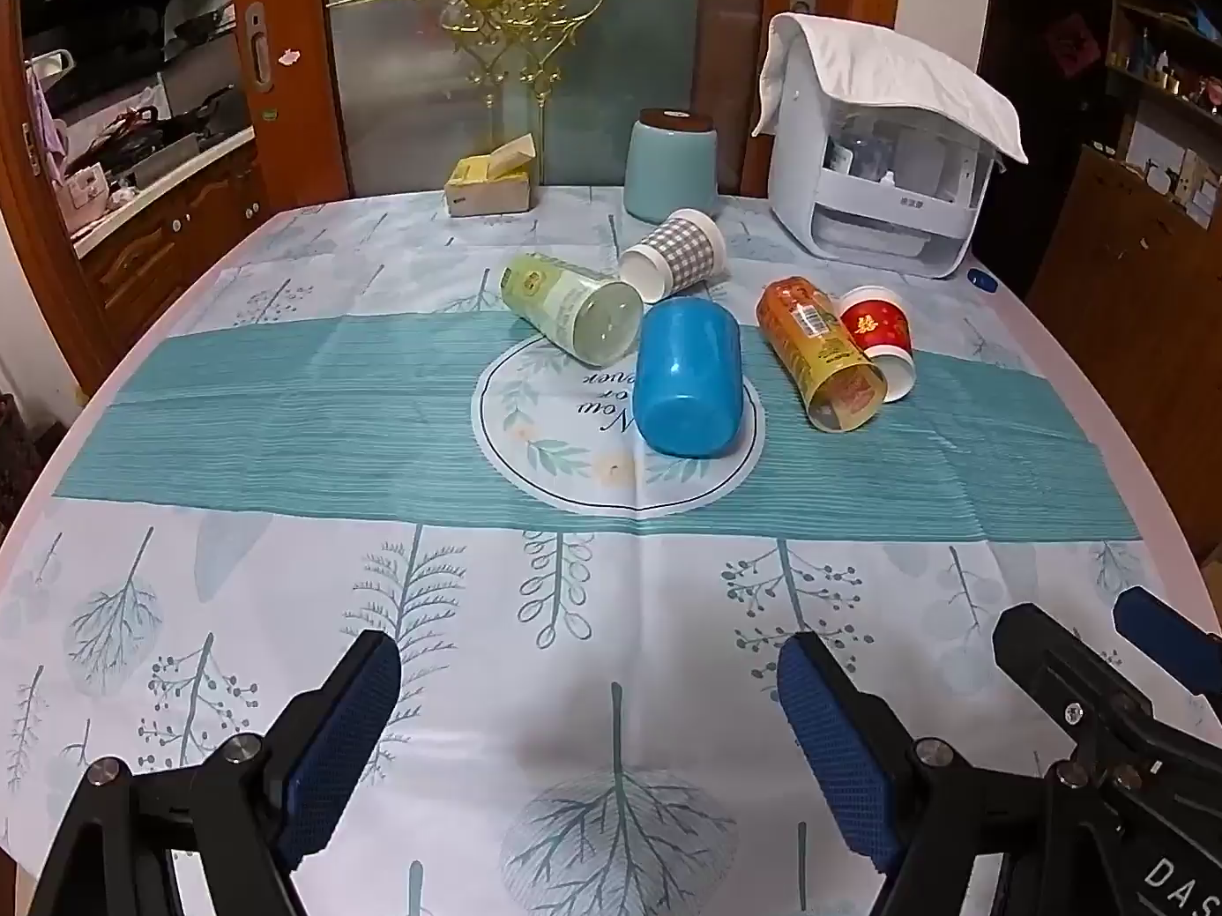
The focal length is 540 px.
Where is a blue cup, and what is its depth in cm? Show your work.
Pixel: (690, 340)
Edge pixels: (635, 374), (741, 380)
Apparent size = sqrt((741 - 635)^2 + (380 - 374)^2) = 106 px
Actual size ≈ 6.6 cm
Depth = focal length * actual size / apparent size = 540 * 6.6 / 106 = 33.6 cm
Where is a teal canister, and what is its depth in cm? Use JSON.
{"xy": [671, 169], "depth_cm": 53.1}
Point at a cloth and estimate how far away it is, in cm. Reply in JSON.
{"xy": [587, 643], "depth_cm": 25.9}
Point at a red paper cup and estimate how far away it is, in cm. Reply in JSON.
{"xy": [872, 312], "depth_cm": 37.0}
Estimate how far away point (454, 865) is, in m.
0.188
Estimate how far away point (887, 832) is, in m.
0.060
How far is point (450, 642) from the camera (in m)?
0.258
